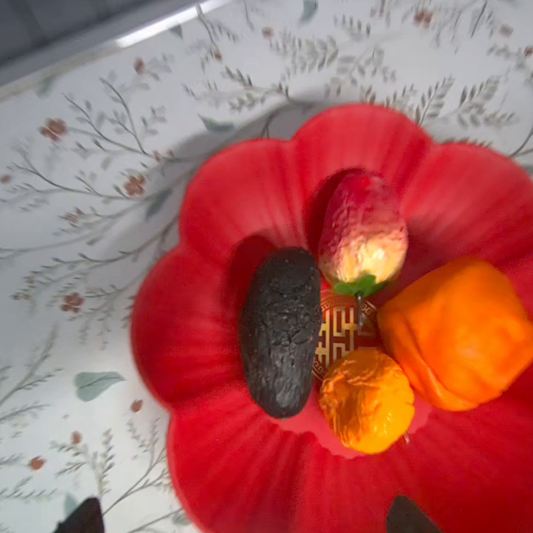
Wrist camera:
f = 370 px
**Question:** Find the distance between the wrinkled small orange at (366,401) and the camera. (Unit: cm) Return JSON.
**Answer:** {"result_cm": 19.2}

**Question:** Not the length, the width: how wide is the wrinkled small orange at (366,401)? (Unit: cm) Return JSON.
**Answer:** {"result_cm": 4.9}

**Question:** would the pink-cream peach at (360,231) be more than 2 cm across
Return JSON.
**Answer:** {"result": true}

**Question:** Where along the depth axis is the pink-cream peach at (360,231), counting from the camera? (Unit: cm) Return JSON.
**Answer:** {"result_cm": 20.9}

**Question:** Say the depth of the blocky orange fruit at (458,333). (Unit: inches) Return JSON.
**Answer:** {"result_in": 7.2}

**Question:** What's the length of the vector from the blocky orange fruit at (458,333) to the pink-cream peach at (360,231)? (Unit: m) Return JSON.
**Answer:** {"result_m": 0.071}

